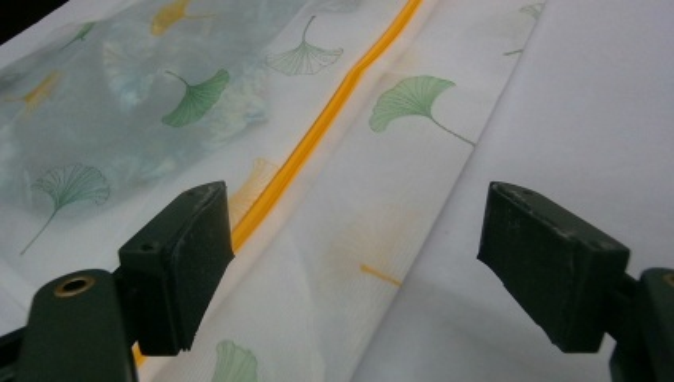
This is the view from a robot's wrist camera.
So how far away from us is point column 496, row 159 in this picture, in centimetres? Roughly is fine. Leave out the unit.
16

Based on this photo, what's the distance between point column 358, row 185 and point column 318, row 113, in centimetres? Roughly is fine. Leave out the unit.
6

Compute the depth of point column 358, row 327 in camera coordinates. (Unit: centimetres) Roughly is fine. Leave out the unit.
13

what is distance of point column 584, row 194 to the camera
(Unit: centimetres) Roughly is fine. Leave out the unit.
14

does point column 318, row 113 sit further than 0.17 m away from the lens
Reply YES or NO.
YES

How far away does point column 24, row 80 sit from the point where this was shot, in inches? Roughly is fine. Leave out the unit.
13

